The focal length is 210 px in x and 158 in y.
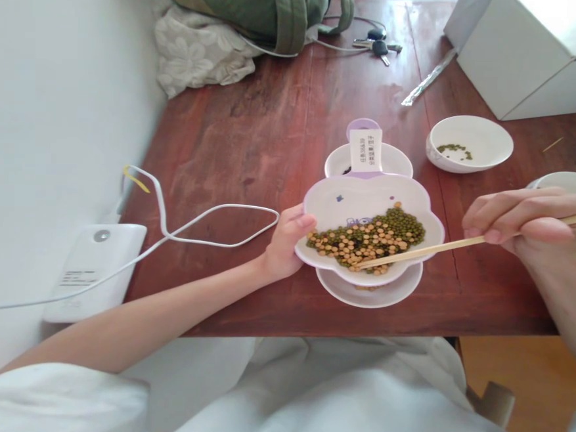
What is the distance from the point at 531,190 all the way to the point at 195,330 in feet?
1.340

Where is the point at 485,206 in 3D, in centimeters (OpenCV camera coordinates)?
(16.0, -1.0, 13.7)

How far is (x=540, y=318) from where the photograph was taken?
202 mm

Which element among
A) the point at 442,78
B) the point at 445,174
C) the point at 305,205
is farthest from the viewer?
the point at 442,78

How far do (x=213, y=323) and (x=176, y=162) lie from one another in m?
0.320

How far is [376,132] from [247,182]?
22.9cm

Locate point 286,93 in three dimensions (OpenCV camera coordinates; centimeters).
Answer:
(-0.3, -31.0, 39.4)

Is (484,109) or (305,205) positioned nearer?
(305,205)

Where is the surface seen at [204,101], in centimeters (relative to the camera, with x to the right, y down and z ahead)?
(-14.8, -28.0, 41.8)

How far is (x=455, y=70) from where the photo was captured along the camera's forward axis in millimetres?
338

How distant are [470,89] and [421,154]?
0.238 metres

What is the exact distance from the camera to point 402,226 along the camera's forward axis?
0.208 m

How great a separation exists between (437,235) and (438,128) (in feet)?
0.724

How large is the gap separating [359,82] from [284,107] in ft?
0.547

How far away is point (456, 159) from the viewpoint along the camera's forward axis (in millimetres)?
280

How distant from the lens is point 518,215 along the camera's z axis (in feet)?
0.374

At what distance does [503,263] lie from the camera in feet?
0.748

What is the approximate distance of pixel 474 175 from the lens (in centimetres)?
27.3

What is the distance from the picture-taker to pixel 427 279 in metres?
0.255

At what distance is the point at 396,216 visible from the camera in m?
0.208

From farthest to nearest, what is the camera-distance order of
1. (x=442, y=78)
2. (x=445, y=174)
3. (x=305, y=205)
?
(x=442, y=78)
(x=445, y=174)
(x=305, y=205)

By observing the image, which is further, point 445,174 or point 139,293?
point 139,293
